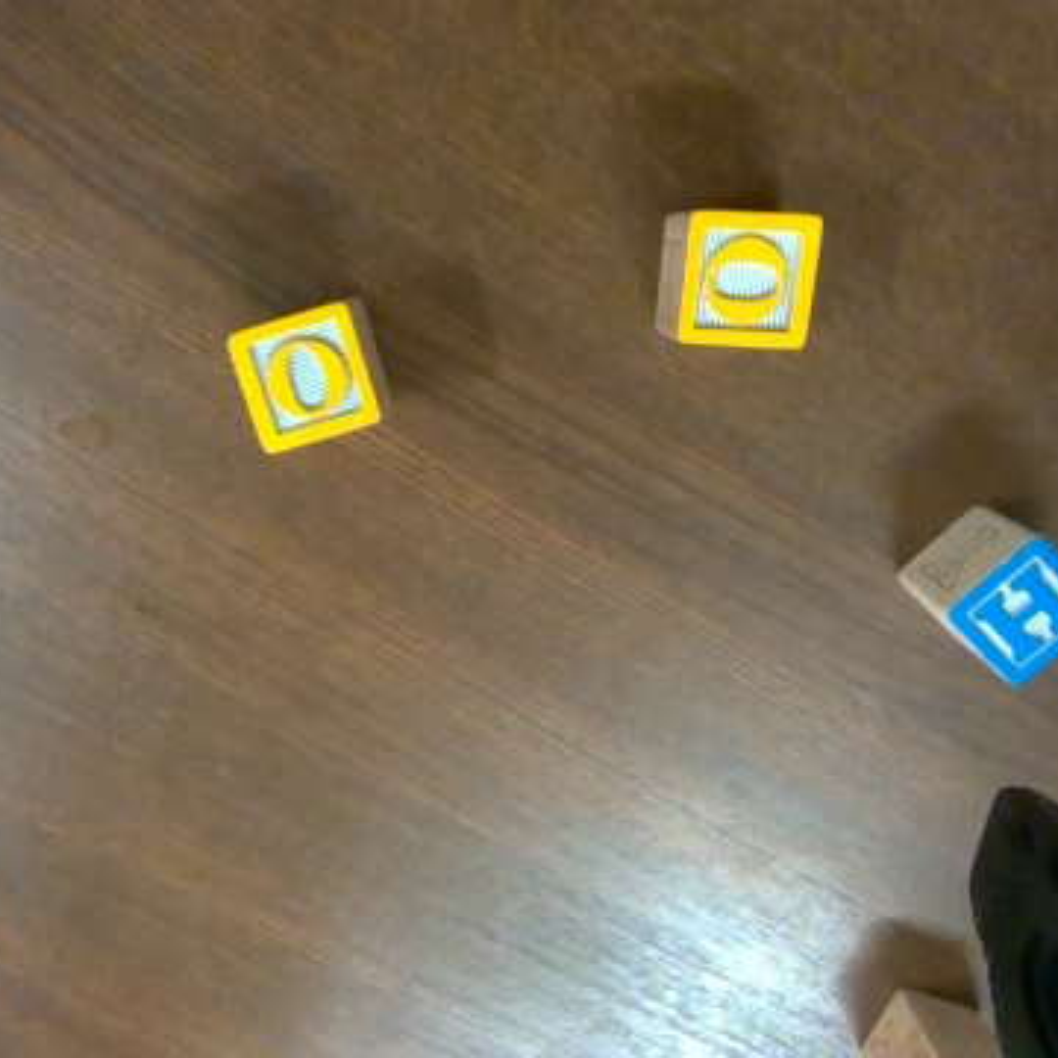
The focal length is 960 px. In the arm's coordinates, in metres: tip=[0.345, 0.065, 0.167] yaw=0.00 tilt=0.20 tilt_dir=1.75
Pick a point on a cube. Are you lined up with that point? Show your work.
Cube: pixel (991, 577)
Going straight down, the gripper lands at: (467, 487)
Gap right in the picture ≈ 0.132 m
Gap up in the picture ≈ -0.014 m
Picture right, in the arm's axes = (cos(yaw), sin(yaw)) = (cos(0.00), sin(0.00)) = (1.000, 0.000)
Picture up, in the arm's axes = (-sin(yaw), cos(yaw)) = (0.000, 1.000)
Move = gap right * picture right + gap up * picture up = 0.132 * (1.000, 0.000) + (-0.014) * (0.000, 1.000) = (0.132, -0.014) m
Target = tip + move = (0.345, 0.065) + (0.132, -0.014) = (0.477, 0.051) m
Length of the move = sqrt(0.132^2 + (-0.014)^2) = 0.133 m
Lined up (within 0.02 m)? 0.133 >= 0.02, so no
